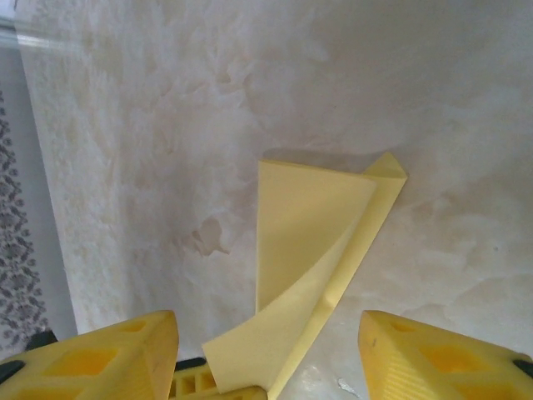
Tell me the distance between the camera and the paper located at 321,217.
about 16.1 cm

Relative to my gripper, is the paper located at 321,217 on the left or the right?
right

